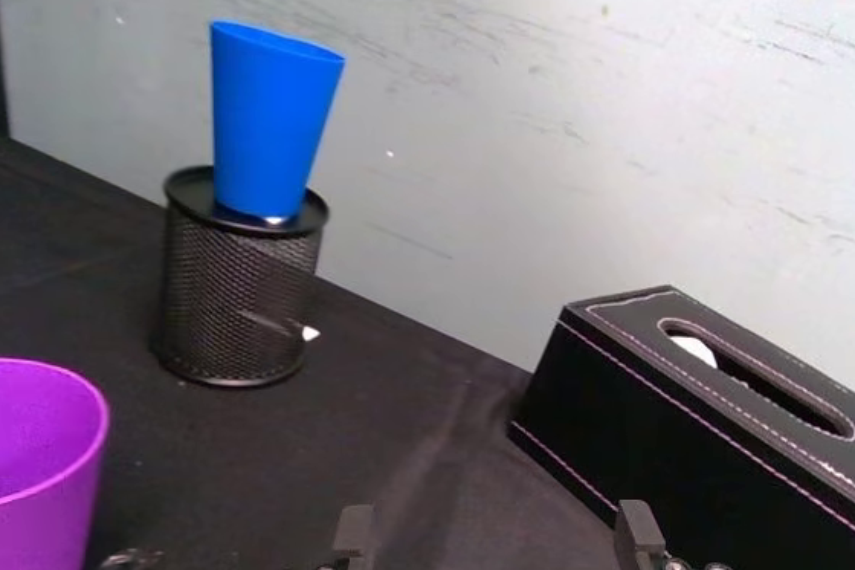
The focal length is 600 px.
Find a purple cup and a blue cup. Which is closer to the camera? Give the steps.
Purple cup: pixel (35, 421), depth ≈ 19.4 cm
Blue cup: pixel (277, 80), depth ≈ 26.6 cm
Compare the depths: 19.4 < 26.6
Closer to the camera: purple cup
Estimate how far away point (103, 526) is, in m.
0.238
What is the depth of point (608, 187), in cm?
63.2
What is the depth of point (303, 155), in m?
0.295
